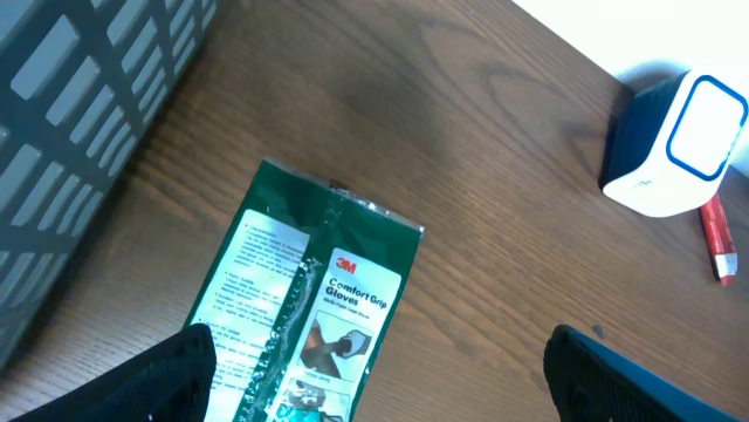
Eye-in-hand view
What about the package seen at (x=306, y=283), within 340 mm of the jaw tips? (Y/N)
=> Y
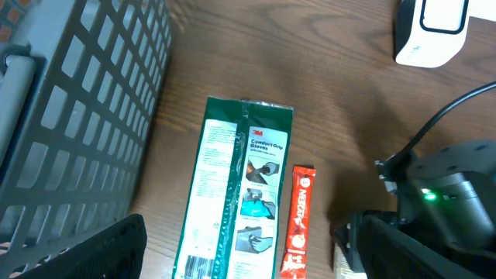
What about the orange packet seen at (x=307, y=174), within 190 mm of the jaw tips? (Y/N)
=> N
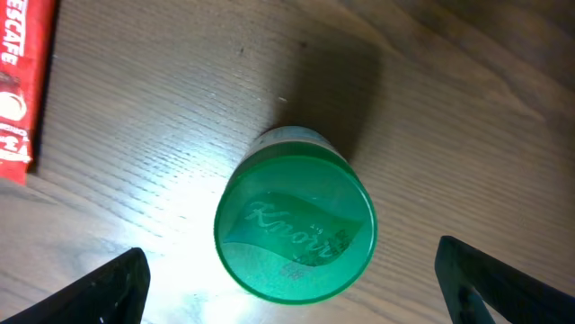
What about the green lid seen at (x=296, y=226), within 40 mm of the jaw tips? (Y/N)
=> Y
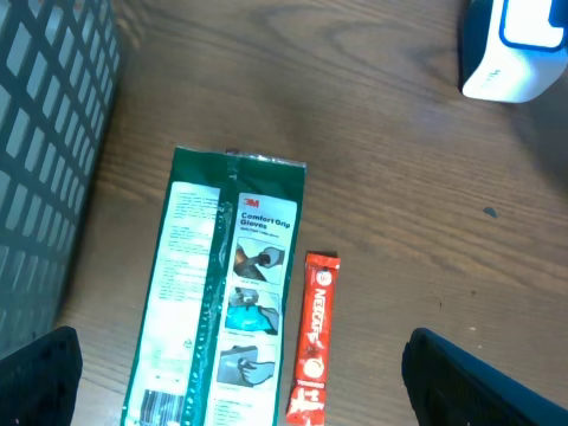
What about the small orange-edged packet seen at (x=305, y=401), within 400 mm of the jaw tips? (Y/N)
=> Y
